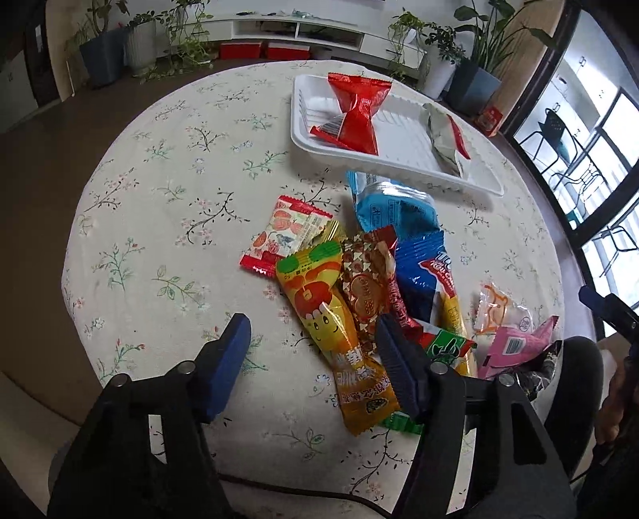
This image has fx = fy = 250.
depth check: point [251, 188] vs point [359, 287], which is farther point [251, 188]
At which pixel can you see a yellow snack packet, and how far away, in centimeters? [332, 315], 15 cm
Find the depth of point [209, 286]. Roughly is fine. 17 cm
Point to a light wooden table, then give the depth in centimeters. light wooden table not visible
